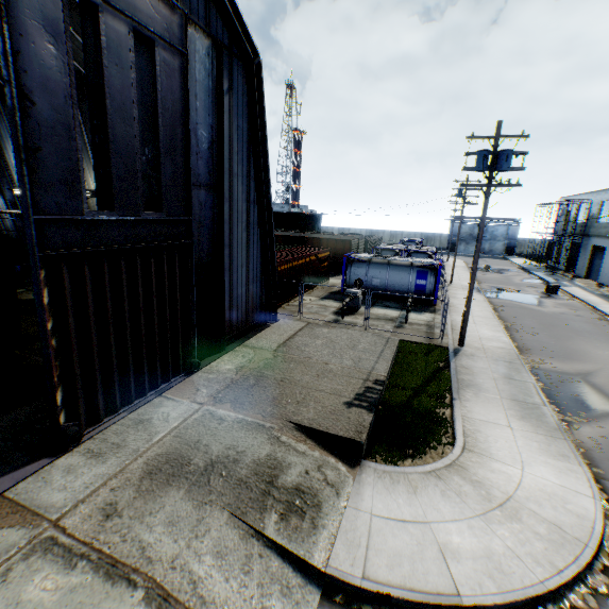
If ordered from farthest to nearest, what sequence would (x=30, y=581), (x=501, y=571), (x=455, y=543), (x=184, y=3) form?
(x=184, y=3) → (x=455, y=543) → (x=501, y=571) → (x=30, y=581)

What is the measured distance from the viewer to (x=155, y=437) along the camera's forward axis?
8160 mm

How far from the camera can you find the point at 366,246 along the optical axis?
44.3 m

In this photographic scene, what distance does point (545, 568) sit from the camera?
20.3ft

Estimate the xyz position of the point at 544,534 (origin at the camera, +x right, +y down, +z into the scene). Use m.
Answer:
(4.69, 4.48, 6.86)

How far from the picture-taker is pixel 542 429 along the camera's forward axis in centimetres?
1027

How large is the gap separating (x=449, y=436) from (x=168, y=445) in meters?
7.51

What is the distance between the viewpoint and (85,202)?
7186mm

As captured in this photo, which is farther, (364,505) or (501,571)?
(364,505)

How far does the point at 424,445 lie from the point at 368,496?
2586 mm

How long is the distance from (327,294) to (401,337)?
9241mm

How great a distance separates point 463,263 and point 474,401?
141 feet

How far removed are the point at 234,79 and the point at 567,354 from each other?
19.1 metres

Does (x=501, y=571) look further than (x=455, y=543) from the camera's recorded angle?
No

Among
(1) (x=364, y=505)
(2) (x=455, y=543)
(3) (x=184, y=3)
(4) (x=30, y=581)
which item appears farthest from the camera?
(3) (x=184, y=3)

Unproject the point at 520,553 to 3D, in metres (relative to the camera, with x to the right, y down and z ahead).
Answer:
(3.95, 4.56, 6.44)

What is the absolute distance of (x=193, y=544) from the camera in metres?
5.70

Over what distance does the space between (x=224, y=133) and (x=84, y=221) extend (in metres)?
6.37

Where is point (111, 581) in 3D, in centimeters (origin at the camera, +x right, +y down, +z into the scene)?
(-284, 406, 502)

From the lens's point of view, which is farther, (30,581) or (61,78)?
(61,78)

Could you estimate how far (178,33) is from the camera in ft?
29.1

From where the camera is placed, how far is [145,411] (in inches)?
360

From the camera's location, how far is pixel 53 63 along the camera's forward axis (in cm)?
621
